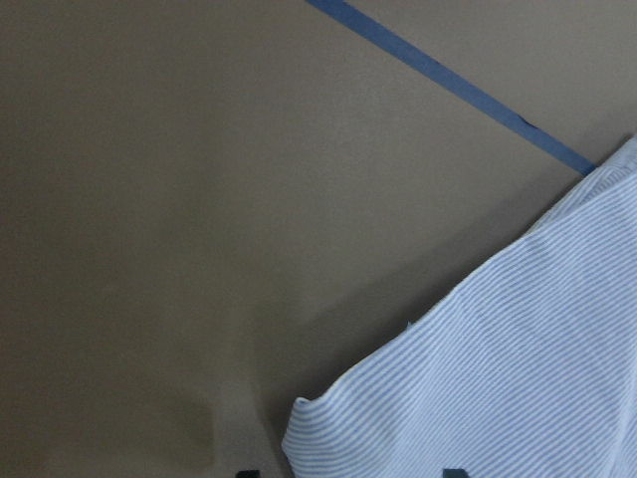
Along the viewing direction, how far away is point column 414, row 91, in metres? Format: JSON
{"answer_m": 0.207}
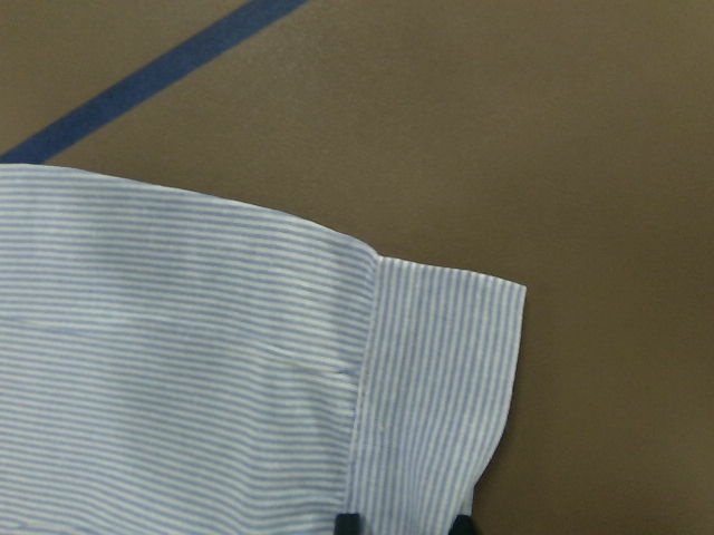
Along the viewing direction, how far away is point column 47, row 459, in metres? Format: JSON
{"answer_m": 0.168}
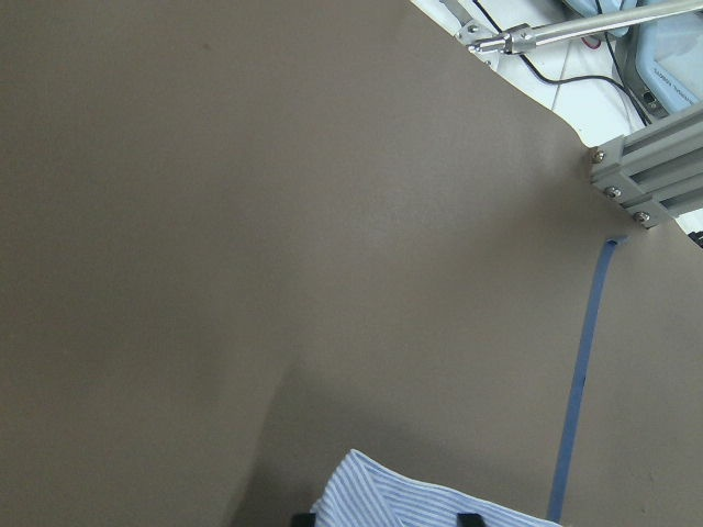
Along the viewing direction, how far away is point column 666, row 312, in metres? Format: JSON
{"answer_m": 0.369}
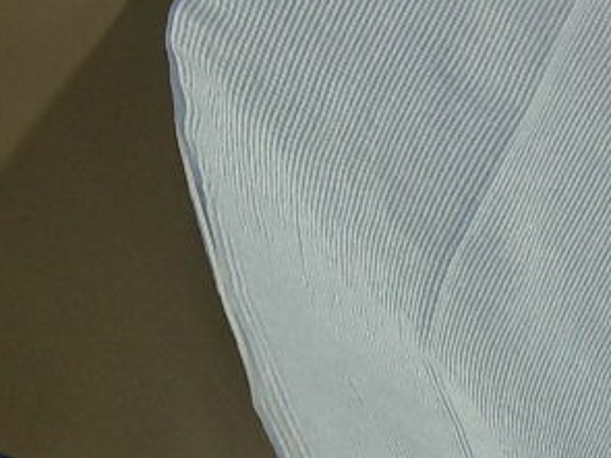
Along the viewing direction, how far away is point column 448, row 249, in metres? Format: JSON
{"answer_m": 0.338}
